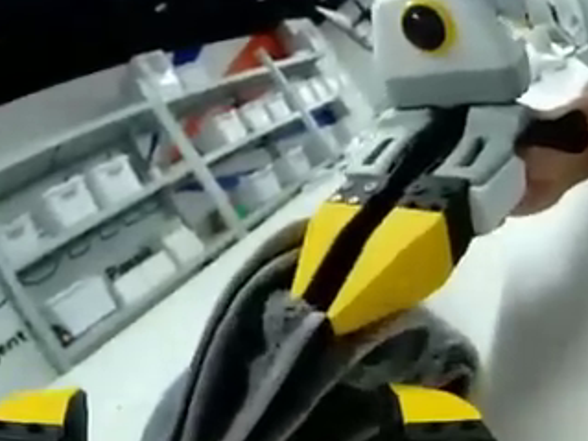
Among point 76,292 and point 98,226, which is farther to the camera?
point 98,226

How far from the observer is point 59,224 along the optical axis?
6.284ft

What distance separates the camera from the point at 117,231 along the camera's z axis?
2.773 metres

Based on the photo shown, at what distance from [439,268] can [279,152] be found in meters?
4.249

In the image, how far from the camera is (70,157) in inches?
96.58

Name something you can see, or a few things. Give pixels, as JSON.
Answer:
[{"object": "grey folded towel", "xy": [257, 414]}]

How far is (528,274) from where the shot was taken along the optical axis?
221 millimetres

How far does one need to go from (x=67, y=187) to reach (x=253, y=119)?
1.810m

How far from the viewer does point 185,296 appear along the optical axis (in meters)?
0.979

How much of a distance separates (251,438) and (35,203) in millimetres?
2875

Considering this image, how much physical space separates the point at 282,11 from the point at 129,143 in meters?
2.994

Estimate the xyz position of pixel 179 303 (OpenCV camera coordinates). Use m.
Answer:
(-0.278, 0.206, 0.923)

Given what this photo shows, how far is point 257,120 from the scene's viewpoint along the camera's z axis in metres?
3.367

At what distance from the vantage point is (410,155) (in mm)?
172

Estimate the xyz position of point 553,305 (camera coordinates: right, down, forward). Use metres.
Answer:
(0.147, 0.045, 0.179)

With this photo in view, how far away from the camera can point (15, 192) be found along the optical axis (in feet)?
7.411

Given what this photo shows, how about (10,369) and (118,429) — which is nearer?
(118,429)
